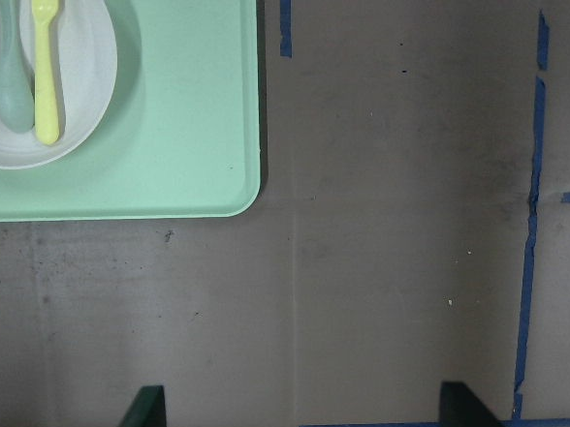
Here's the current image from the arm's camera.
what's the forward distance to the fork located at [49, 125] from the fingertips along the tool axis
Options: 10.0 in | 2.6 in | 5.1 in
10.0 in
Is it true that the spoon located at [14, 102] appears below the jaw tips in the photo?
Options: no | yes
no
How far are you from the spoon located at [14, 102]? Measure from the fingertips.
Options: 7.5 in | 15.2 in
15.2 in
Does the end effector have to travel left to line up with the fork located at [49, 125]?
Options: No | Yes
Yes
